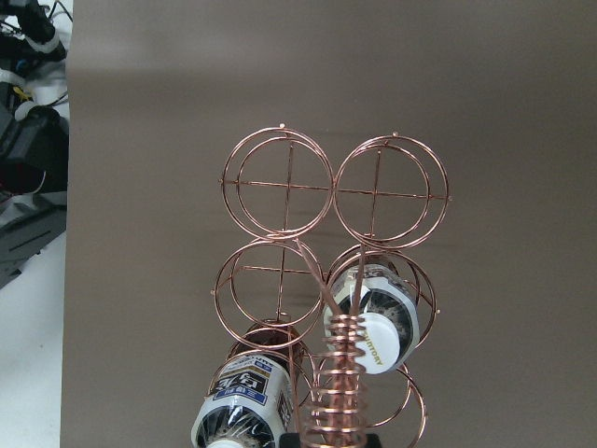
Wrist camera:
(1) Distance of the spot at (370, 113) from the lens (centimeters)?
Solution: The camera is 52.6 centimeters from the spot at (370, 113).
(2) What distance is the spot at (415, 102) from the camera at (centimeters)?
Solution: Close to 52.4 centimeters.
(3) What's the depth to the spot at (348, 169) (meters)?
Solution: Looks like 0.528 meters.
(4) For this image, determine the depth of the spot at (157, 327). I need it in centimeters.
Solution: I'd say 53.8 centimeters.
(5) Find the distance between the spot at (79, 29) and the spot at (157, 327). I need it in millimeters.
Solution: That's roughly 381 millimeters.
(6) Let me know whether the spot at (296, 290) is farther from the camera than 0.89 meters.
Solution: No
